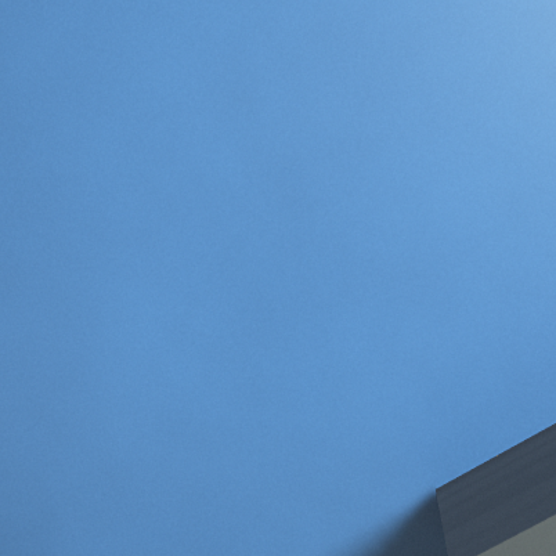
Q: How far from the camera would you say the surface at (443,343) is? Answer in mm.
A: 141 millimeters
Q: How far from the camera would you say the surface at (6,109) is? Answer in mm.
A: 146 millimeters
Q: How far from the camera would you say the surface at (495,345) is? Answer in mm.
A: 139 millimeters
Q: How far from the camera would you say the surface at (273,7) is? Answer in mm.
A: 135 millimeters
Q: How far from the camera would you say the surface at (252,144) is? Answer in mm.
A: 140 millimeters
Q: How far from the camera would you say the surface at (212,527) is? Answer in mm.
A: 155 millimeters
Q: I want to know how far the surface at (238,57) is from the camera. Answer in mm.
A: 137 millimeters
